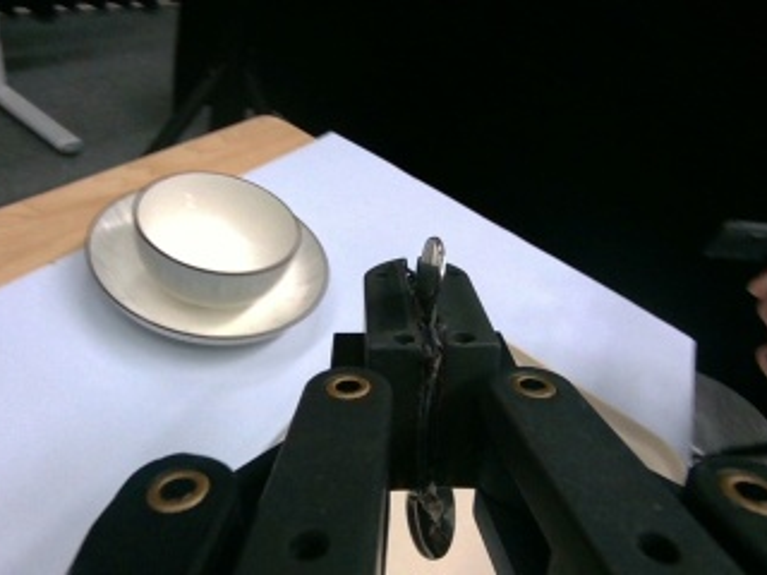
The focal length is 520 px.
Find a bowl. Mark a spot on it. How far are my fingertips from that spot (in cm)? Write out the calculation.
Where the fingertips would meet: pixel (406, 322), depth ≈ 11.4 cm
Bowl: pixel (219, 233), depth ≈ 40.8 cm
Ahead = object depth - fingertip depth = 40.8 - 11.4 = 29.4 cm
Right of the fingertips ≈ -12.1 cm
Down from the fingertips ≈ -5.0 cm
Total distance = sqrt(ahead^2 + right^2 + down^2) = sqrt(29.4^2 + (-12.1)^2 + (-5.0)^2) = 32.2 cm
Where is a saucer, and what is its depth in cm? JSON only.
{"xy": [188, 322], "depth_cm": 36.3}
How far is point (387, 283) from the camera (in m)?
0.11
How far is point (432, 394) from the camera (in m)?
0.08
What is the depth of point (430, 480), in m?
0.09
